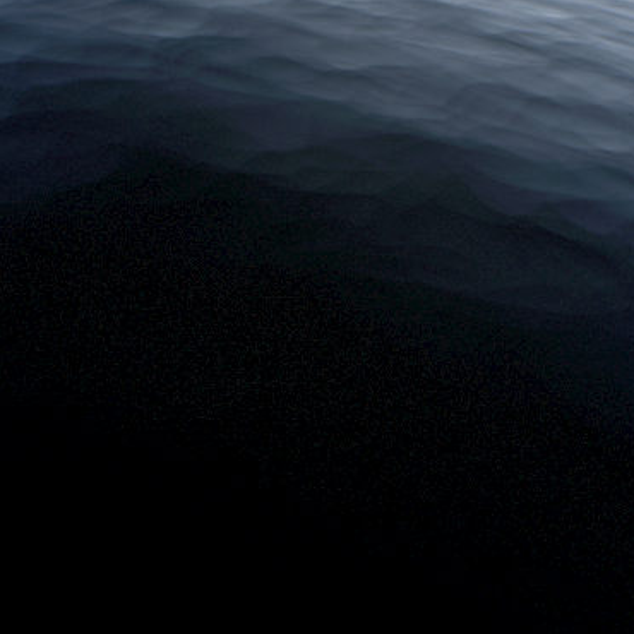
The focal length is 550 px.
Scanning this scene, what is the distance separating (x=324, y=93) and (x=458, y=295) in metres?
12.1

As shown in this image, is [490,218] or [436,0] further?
[436,0]

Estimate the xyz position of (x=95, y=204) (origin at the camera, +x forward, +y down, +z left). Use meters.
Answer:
(14.69, -3.14, 6.21)

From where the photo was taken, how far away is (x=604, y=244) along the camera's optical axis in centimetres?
1853

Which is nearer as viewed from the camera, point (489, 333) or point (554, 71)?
point (489, 333)

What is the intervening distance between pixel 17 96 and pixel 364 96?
529 inches

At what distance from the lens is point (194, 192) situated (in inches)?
631

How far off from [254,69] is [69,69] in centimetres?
755

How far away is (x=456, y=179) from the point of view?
19731 mm

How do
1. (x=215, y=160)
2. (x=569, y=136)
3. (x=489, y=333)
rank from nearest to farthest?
(x=489, y=333) → (x=215, y=160) → (x=569, y=136)

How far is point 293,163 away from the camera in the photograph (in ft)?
60.2

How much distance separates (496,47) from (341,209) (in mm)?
20994

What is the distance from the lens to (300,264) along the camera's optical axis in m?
14.7

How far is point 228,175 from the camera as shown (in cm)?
1704

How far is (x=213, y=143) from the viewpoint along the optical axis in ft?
59.8

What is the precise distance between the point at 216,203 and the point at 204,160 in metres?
2.35

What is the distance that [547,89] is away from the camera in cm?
2807

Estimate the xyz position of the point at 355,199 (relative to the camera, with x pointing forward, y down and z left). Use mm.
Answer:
(17533, -3760, -1136)

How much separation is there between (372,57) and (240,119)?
409 inches

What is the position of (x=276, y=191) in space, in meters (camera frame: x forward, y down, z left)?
(16.97, -3.95, 1.33)

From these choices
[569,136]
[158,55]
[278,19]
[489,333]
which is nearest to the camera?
[489,333]

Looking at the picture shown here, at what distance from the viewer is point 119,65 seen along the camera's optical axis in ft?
68.7

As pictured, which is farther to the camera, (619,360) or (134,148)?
(134,148)
